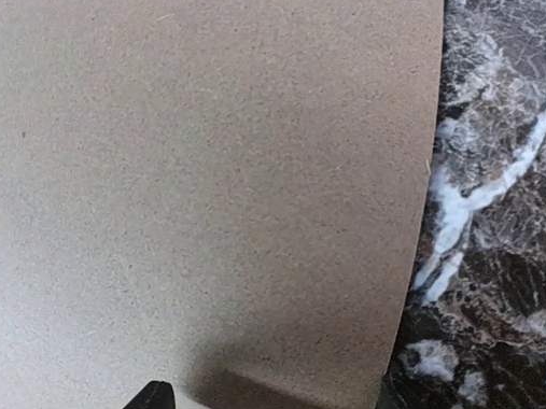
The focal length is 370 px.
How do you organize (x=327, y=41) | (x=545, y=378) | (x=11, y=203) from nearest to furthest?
(x=545, y=378), (x=327, y=41), (x=11, y=203)

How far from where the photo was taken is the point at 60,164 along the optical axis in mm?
116

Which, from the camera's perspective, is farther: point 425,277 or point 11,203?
point 11,203

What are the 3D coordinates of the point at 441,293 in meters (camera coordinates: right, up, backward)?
(0.045, -0.024, -0.091)

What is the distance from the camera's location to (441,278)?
9.1 centimetres

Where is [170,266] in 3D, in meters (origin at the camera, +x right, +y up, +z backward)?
(-0.030, -0.018, -0.104)

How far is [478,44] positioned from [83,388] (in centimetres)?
17.1

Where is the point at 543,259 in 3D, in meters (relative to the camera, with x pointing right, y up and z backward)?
(0.069, -0.014, -0.076)

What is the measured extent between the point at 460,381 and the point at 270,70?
0.10 meters

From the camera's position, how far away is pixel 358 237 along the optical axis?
0.10m

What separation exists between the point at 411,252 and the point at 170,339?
0.07 m

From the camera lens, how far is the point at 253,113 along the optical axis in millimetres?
102

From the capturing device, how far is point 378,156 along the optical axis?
96 millimetres

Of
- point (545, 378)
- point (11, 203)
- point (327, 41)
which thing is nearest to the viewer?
point (545, 378)

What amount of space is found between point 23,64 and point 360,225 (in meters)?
0.15

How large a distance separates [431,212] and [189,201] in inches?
2.68

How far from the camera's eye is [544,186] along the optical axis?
78 mm

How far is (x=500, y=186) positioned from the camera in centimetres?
8.5

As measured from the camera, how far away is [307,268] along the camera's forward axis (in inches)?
3.81

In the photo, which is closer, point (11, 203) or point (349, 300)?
point (349, 300)

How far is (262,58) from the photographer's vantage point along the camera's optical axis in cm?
10.3

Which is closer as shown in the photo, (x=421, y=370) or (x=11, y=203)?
(x=421, y=370)

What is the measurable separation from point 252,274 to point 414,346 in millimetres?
50
